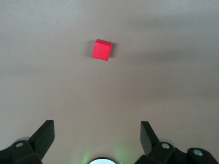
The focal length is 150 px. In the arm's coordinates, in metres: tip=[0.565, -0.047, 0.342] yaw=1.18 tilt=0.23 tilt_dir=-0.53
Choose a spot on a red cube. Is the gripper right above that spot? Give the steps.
Red cube: at (101, 50)
Going straight down, the gripper lands at: (106, 61)
Gap right in the picture: about -0.013 m
Gap up in the picture: about 0.042 m
Picture right, in the arm's axes = (cos(yaw), sin(yaw)) = (cos(1.18), sin(1.18)) = (0.381, 0.925)
Picture up, in the arm's axes = (-sin(yaw), cos(yaw)) = (-0.925, 0.381)
Move = gap right * picture right + gap up * picture up = -0.013 * (0.381, 0.925) + 0.042 * (-0.925, 0.381) = (-0.044, 0.004) m
Target = tip + move = (0.565, -0.047) + (-0.044, 0.004) = (0.521, -0.043) m
Length of the move = sqrt((-0.044)^2 + 0.004^2) = 0.044 m
Lined up (within 0.02 m)? 0.044 >= 0.02, so no
